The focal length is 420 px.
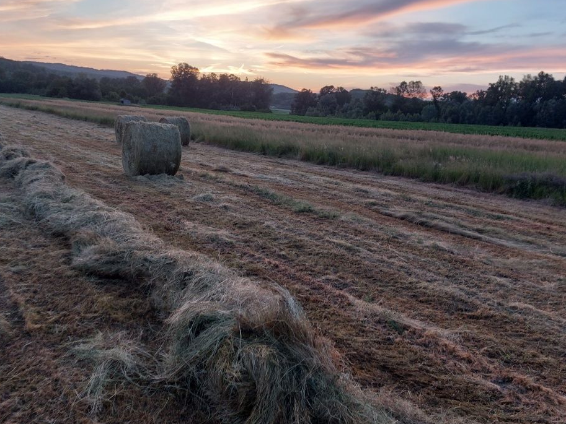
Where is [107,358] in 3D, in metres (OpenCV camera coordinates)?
(-1.34, 1.12, 3.32)

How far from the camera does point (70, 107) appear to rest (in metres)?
41.5

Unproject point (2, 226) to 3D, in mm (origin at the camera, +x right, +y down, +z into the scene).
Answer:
(-4078, 201, 6235)

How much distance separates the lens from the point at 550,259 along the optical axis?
20.0 ft

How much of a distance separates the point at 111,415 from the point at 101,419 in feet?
0.22

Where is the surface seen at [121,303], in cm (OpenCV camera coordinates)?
(-160, 91, 426)

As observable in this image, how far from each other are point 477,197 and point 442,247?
196 inches

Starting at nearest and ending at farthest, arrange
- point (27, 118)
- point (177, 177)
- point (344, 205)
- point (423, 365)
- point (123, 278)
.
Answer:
1. point (423, 365)
2. point (123, 278)
3. point (344, 205)
4. point (177, 177)
5. point (27, 118)

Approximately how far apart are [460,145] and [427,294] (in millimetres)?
15450

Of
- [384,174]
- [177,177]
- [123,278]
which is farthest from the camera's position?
[384,174]

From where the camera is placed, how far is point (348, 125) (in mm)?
42805

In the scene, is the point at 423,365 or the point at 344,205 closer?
the point at 423,365

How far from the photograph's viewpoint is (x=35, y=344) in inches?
140

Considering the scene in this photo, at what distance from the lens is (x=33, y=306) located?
13.4 feet

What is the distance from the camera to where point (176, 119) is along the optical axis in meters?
19.6

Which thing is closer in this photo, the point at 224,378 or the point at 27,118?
the point at 224,378

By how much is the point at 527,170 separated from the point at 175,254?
10.7m

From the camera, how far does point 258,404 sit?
2778 millimetres

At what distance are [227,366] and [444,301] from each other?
271cm

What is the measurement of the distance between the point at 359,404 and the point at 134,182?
8.67 m

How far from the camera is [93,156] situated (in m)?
13.9

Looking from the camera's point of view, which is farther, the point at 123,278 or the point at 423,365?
the point at 123,278

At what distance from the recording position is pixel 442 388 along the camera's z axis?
3254 mm
